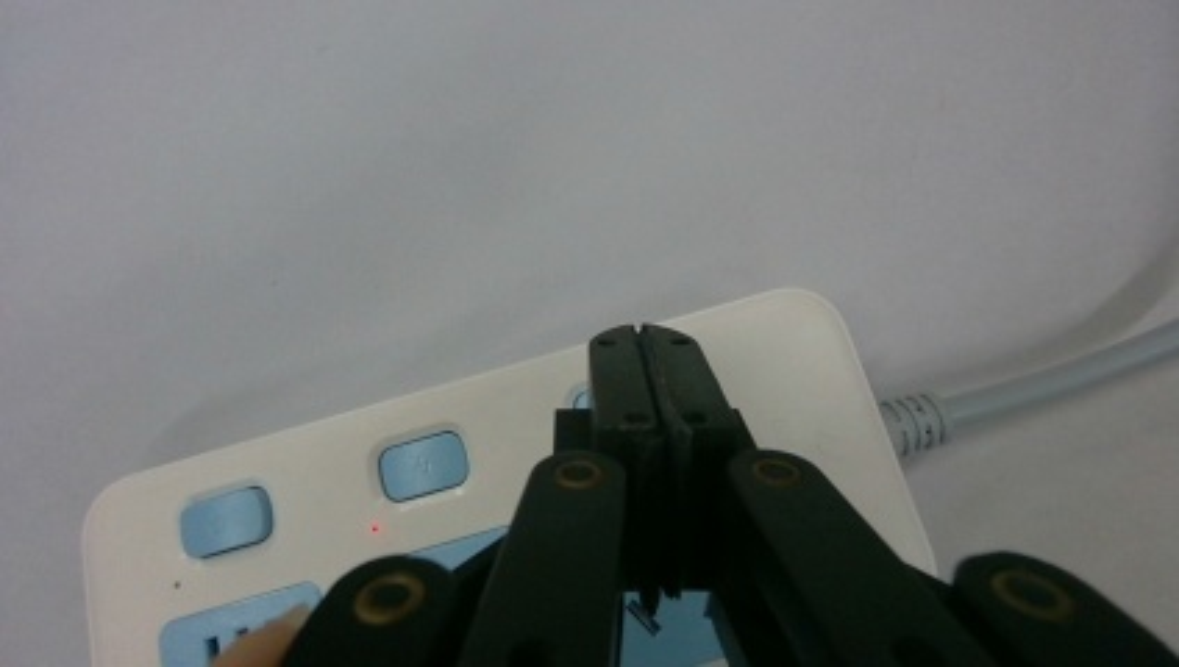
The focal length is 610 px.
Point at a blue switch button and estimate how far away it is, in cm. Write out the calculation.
Location: (226, 521)
Opposite edges: (183, 534), (271, 509)
Size in pixels = √((271 - 183)² + (534 - 509)²) = 91 px
Physical size ≈ 1.9 cm
Depth = focal length × physical size / size in pixels = 610 × 1.9 / 91 = 12.7 cm
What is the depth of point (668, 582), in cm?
7.9
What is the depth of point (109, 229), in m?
0.173
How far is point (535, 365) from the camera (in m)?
0.127
